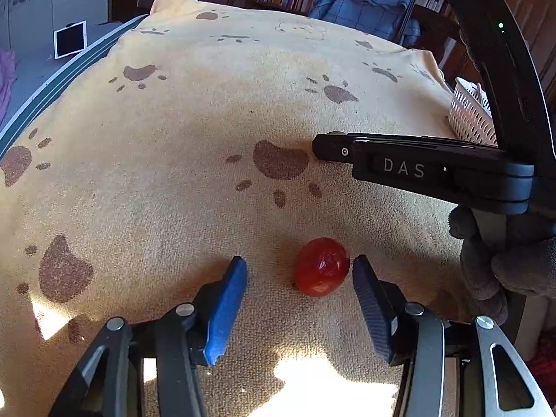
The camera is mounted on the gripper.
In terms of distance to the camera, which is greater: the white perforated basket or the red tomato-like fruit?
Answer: white perforated basket
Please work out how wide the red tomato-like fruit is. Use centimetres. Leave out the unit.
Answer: 2.6
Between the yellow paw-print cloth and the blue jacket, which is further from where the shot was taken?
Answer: blue jacket
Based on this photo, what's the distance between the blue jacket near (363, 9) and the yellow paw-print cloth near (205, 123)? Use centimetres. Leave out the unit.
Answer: 141.7
